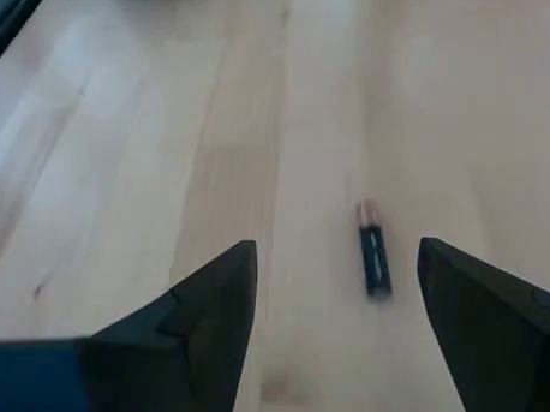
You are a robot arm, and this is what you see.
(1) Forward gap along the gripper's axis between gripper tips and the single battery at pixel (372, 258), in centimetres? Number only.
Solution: 5.1
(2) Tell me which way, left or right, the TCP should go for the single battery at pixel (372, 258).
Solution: right
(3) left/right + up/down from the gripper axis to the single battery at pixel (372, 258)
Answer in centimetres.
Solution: right 1.9, then down 2.9
